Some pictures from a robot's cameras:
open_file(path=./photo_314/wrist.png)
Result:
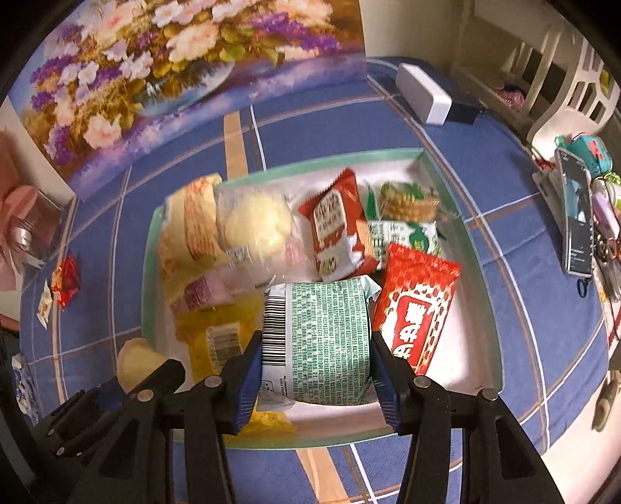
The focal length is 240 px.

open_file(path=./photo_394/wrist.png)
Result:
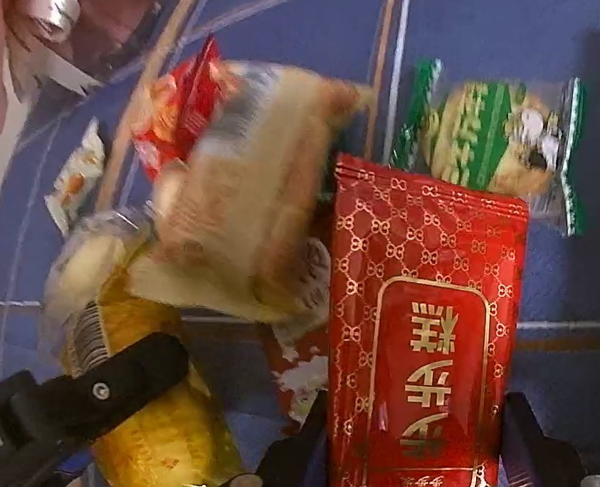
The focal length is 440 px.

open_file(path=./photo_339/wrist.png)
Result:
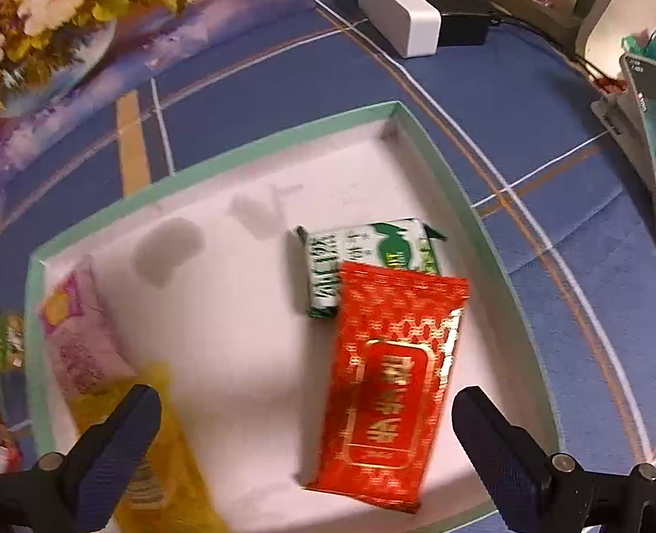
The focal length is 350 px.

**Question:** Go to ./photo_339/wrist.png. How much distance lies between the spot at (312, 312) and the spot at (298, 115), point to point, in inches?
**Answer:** 6.2

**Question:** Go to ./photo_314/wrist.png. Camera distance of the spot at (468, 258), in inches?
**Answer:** 6.7

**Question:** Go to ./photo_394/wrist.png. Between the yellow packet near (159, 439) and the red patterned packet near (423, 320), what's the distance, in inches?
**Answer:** 3.5

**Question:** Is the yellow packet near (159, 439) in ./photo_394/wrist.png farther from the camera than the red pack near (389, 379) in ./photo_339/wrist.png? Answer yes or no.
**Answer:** no

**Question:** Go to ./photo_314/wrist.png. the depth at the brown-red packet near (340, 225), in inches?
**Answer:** 6.6

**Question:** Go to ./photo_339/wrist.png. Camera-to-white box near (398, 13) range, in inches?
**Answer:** 9.2

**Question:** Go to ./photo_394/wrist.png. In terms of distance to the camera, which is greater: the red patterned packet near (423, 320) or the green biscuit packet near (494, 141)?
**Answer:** green biscuit packet

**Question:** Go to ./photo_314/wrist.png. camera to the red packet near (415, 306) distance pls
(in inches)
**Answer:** 6.2

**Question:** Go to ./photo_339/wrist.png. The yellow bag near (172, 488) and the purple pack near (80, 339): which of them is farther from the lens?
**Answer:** purple pack

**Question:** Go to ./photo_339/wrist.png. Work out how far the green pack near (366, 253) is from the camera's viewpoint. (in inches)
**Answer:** 6.8

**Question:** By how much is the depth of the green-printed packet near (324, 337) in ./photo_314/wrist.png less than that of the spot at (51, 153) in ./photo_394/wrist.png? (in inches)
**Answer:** 13.5

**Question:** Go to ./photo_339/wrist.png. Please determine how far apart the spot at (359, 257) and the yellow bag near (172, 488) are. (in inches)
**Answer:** 5.8

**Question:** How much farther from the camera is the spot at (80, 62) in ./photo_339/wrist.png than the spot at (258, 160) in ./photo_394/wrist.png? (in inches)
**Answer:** 4.2

